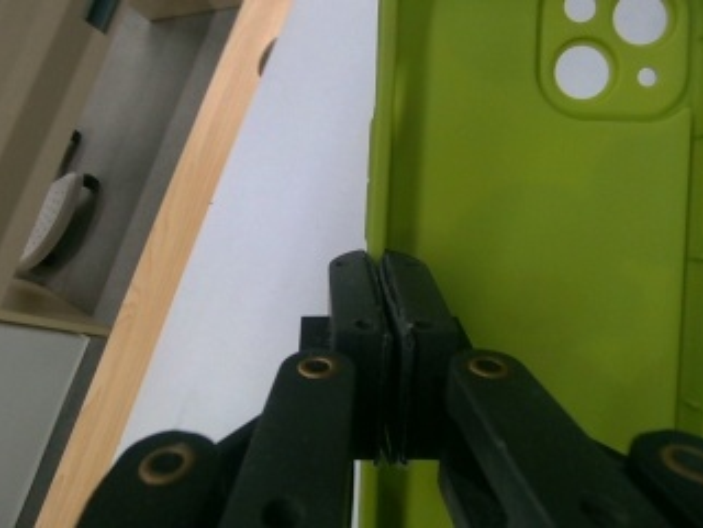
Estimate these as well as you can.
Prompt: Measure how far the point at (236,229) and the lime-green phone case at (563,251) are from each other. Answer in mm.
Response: 287 millimetres

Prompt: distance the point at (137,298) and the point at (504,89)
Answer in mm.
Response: 409 millimetres

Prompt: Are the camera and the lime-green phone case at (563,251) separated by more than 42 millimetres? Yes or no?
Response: yes

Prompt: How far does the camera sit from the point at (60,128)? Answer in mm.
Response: 1217 millimetres

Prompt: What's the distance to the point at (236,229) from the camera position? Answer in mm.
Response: 357 millimetres

